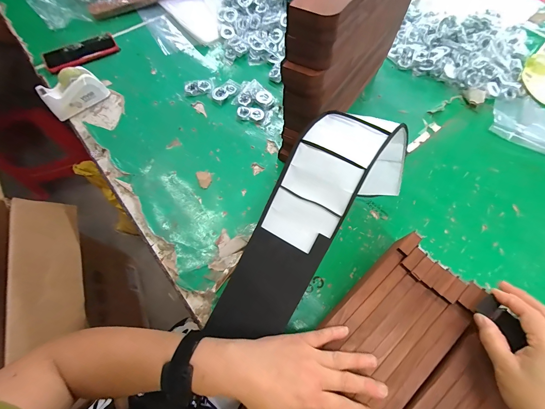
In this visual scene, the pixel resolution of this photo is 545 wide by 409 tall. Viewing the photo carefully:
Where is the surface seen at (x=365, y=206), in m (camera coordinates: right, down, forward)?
(0.170, 0.003, 0.469)

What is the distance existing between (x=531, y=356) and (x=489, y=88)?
0.563m

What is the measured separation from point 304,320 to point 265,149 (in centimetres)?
32.0

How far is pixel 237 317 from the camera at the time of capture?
35.9 centimetres

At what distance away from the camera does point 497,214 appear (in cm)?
46.6

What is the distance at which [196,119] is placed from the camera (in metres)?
0.560

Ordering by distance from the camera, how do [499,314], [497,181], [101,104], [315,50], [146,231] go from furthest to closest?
1. [101,104]
2. [497,181]
3. [146,231]
4. [499,314]
5. [315,50]

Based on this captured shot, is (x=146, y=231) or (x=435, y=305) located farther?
(x=146, y=231)

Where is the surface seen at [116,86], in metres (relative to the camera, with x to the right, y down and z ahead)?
(-0.361, -0.273, 0.595)

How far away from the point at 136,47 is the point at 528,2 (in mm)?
1100

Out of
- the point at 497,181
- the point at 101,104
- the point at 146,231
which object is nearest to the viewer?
the point at 146,231

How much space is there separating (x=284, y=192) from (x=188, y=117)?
33.6 centimetres

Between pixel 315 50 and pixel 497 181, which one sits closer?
pixel 315 50

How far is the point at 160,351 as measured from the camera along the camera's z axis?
0.308 m

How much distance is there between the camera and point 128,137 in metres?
0.535

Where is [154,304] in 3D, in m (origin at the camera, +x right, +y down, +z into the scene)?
(-0.491, 0.415, 1.068)

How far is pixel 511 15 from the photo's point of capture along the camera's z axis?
27.44 inches

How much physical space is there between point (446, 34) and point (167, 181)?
0.731m

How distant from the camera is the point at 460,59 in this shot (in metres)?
0.592

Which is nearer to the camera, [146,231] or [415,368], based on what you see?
[415,368]

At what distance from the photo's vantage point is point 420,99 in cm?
58.1

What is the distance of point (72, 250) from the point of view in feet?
1.880

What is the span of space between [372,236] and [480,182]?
0.825 feet
